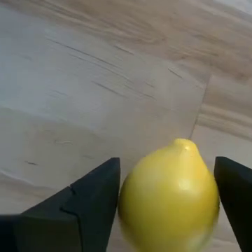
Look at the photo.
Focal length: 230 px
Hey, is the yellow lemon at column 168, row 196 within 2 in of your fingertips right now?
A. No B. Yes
B
